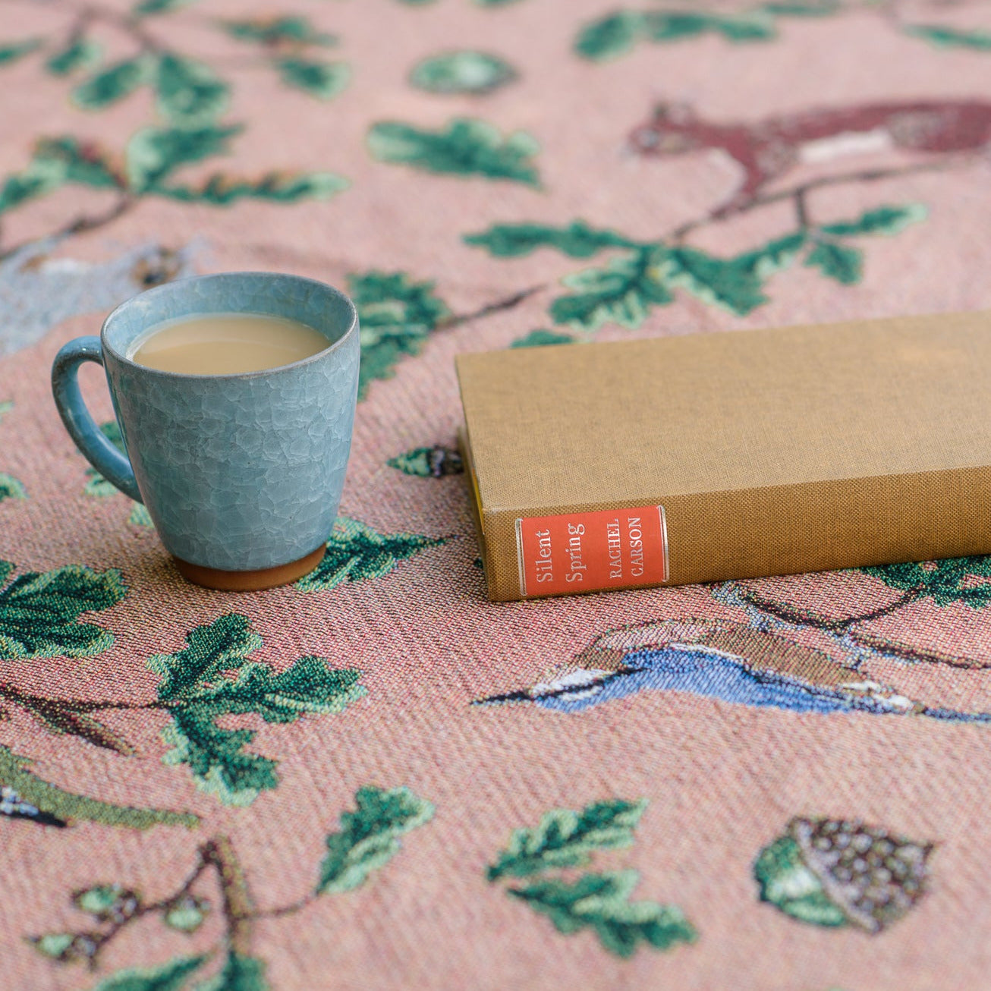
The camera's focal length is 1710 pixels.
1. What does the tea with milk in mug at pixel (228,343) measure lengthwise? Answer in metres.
~0.070 metres
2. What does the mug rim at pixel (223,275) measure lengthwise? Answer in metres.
~0.085 metres
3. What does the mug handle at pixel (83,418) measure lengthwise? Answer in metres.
~0.061 metres
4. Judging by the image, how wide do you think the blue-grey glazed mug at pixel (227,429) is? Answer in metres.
~0.092 metres
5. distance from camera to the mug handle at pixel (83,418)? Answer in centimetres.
~60.7 centimetres
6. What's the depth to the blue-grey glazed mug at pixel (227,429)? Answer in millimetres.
~560 millimetres
